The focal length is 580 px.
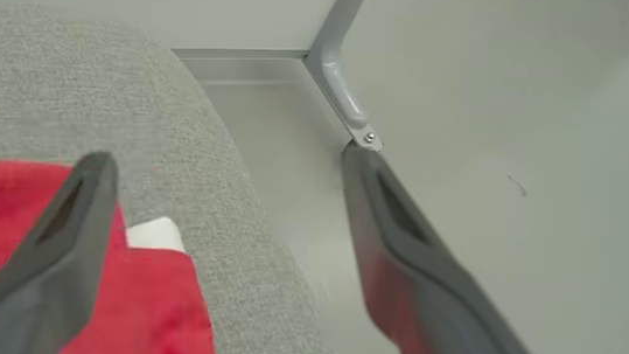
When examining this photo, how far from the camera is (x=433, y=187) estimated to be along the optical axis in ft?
3.447

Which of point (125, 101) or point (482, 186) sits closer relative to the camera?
point (125, 101)

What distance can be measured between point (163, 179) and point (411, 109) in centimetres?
92.1

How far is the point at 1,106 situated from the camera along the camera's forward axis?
24.1cm

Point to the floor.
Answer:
[571, 171]

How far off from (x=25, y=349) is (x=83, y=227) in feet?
0.070

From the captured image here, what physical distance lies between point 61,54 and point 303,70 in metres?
0.766

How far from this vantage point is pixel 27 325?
0.069 m

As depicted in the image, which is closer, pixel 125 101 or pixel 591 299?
pixel 125 101

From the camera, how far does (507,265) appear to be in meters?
0.978

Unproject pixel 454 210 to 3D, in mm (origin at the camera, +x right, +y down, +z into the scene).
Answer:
(228, 54, 1033)

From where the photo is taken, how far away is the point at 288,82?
100.3 centimetres

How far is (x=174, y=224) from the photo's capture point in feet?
0.753

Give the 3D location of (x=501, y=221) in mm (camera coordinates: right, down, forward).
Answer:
(303, 71, 1040)

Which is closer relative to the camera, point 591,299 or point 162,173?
point 162,173

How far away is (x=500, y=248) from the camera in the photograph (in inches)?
39.35

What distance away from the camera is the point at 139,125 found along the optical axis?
278 millimetres

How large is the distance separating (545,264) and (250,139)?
51.1 cm
